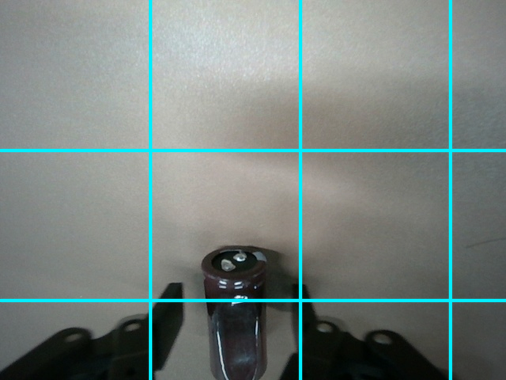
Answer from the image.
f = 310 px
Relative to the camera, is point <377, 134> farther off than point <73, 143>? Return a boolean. false
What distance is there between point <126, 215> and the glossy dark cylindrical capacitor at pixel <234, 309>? 76 millimeters
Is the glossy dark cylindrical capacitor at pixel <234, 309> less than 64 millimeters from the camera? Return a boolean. false
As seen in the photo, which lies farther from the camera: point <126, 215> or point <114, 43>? point <126, 215>
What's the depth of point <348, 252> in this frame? 145 millimeters
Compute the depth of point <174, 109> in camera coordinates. 140 millimeters
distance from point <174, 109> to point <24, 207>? 109 millimeters
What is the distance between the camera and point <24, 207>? 172 millimeters
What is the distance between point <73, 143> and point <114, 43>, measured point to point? 54 millimeters
